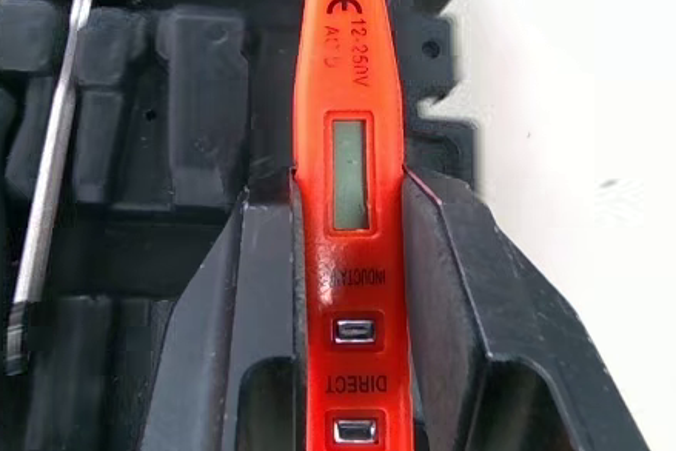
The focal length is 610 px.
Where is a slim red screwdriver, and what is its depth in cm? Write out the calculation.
Position in the image: (345, 137)
Opposite edges: (295, 135), (402, 132)
Size in the image = √((402 − 295)² + (135 − 132)²) = 107 px
True size ≈ 1.7 cm
Depth = focal length × true size / size in the image = 610 × 1.7 / 107 = 9.7 cm
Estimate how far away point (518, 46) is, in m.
0.18
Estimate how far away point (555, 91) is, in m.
0.18
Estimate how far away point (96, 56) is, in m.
0.15
